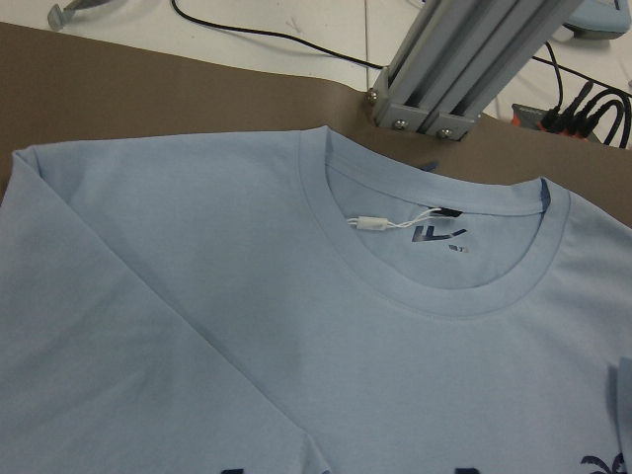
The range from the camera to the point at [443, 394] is 0.25 m.
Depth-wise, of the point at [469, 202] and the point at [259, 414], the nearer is the point at [259, 414].
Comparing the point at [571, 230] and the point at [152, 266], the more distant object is the point at [571, 230].
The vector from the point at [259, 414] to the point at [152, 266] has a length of 0.09 m.
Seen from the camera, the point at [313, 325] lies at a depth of 0.25 m.
